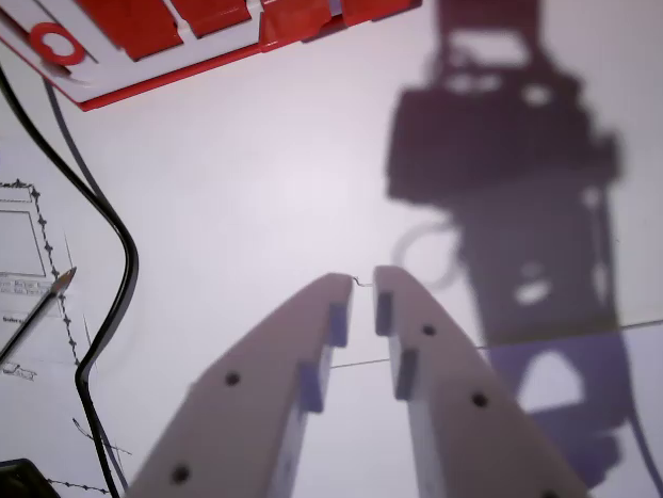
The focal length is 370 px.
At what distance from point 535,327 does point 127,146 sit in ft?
0.775

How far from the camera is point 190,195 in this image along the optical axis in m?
0.198

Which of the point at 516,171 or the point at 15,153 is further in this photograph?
the point at 15,153

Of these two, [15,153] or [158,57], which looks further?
[15,153]

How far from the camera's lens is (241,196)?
0.195m

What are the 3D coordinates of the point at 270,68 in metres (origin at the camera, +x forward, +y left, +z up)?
(0.171, 0.029, 0.085)

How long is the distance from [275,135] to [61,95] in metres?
0.113

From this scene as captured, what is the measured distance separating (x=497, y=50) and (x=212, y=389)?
6.75 inches

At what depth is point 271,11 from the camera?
0.471 ft

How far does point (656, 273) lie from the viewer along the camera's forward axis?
18.2cm

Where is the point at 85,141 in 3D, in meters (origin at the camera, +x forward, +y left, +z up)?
(0.194, 0.130, 0.057)

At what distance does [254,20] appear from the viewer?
14.8 cm

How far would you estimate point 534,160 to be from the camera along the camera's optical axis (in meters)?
0.171

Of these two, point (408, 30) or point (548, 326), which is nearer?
point (408, 30)

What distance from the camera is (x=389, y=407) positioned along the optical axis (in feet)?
0.756

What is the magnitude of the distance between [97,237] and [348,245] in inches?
5.72

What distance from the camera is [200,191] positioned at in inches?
7.73

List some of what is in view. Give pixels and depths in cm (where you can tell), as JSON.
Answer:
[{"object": "printed sheet", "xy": [15, 250], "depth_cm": 22.3}, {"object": "white table", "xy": [265, 175], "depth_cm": 18.9}, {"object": "pencil", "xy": [36, 314], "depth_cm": 23.7}, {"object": "black cable", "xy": [112, 220]}]
